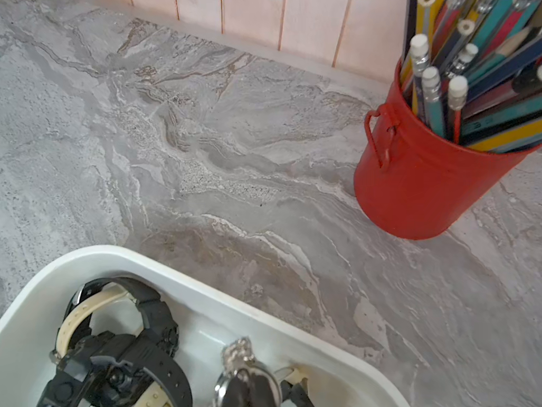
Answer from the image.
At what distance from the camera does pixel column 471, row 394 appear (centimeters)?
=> Close to 25.7 cm.
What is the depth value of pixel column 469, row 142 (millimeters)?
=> 216 mm from the camera.
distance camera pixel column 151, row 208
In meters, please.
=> I'd say 0.314 m.
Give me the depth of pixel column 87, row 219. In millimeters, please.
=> Looks like 307 mm.
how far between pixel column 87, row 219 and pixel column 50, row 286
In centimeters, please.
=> That's roughly 9.8 cm.
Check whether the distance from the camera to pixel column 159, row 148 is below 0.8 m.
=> Yes.
